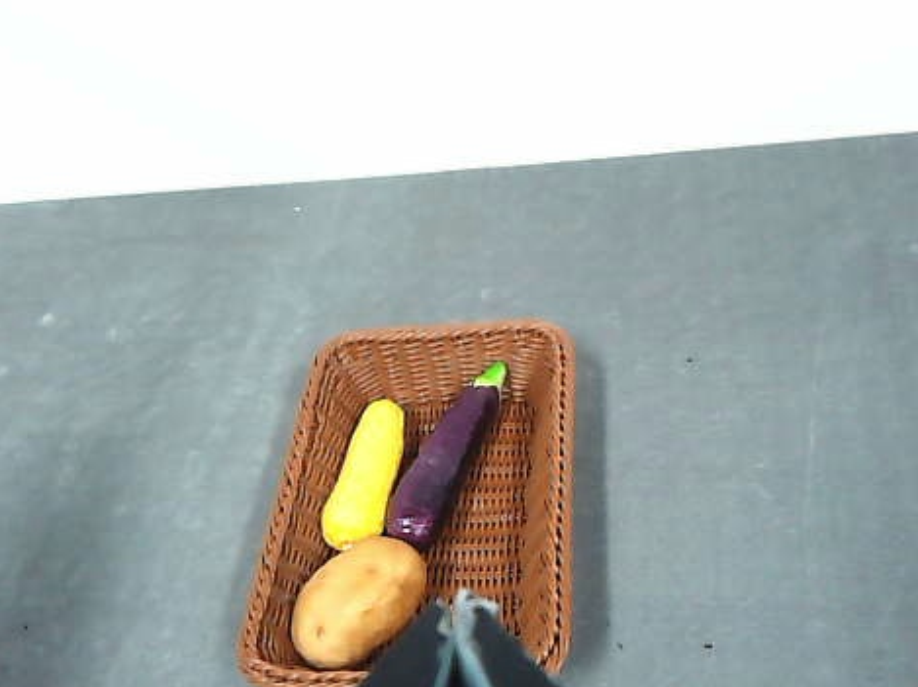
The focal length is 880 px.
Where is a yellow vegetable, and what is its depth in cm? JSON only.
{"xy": [361, 474], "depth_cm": 58.8}
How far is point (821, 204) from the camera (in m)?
0.775
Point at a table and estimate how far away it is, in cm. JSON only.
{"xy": [805, 474], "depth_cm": 60.6}
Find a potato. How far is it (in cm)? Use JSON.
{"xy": [357, 599], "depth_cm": 51.6}
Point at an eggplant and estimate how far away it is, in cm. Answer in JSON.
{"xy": [445, 466], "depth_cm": 59.0}
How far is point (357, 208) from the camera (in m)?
0.872
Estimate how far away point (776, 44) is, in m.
0.742
